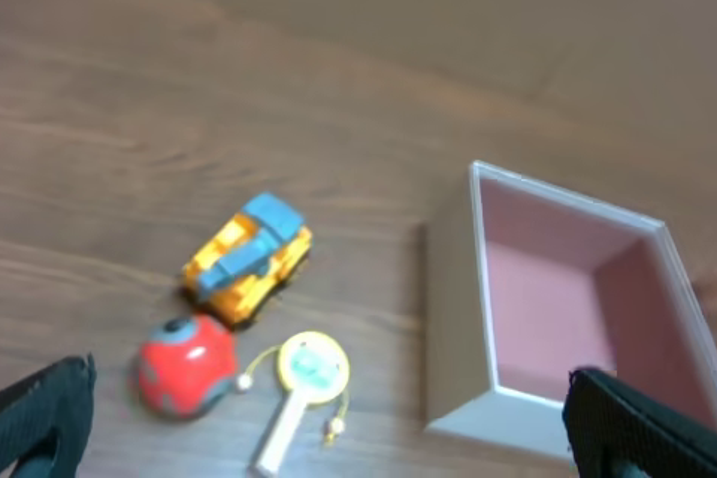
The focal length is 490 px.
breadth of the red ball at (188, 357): 5.5 centimetres
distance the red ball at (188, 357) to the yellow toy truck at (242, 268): 5.7 centimetres
